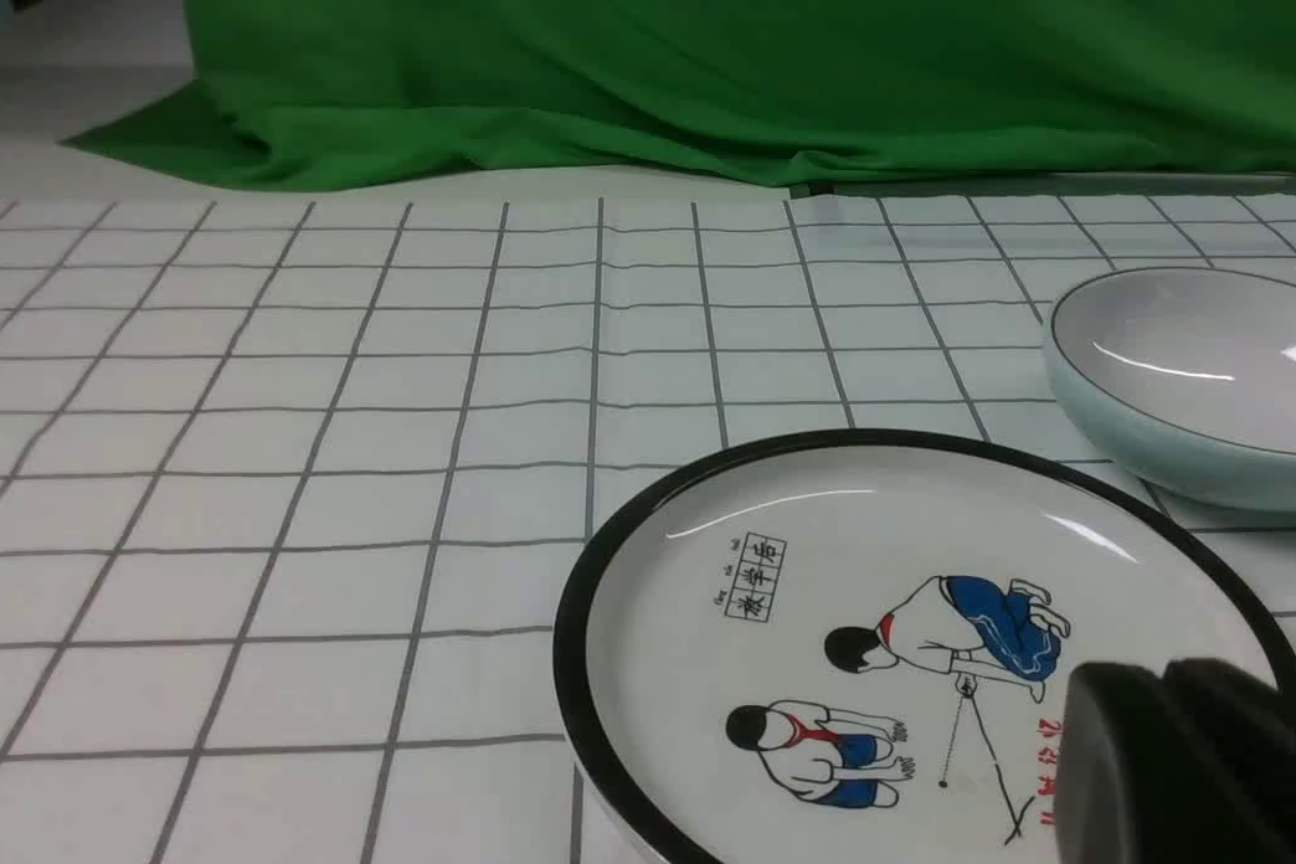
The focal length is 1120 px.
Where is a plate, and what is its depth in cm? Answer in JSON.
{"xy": [837, 606], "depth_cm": 32.0}
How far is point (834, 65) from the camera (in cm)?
59.1
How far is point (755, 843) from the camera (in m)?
0.255
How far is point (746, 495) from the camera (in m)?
0.350
